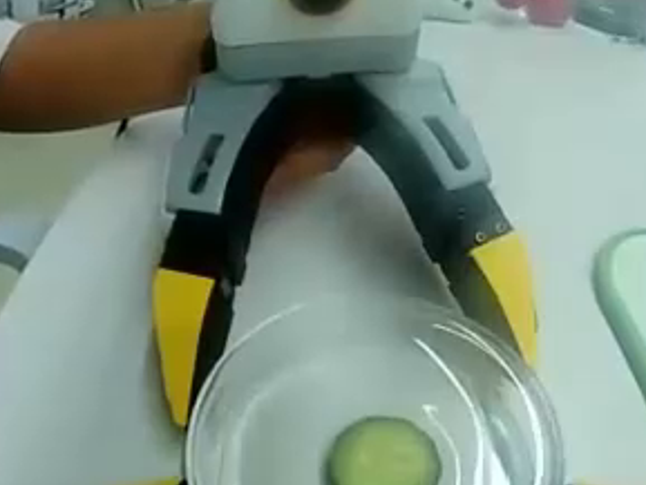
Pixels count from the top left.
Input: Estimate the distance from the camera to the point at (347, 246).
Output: Approximately 211 millimeters.
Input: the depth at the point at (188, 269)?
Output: Approximately 142 millimeters.
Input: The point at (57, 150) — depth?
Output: Approximately 2316 millimeters.
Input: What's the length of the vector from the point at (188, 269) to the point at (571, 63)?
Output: Approximately 511 millimeters.
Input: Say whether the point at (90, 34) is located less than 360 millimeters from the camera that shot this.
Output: Yes.
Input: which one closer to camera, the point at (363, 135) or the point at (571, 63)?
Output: The point at (363, 135).
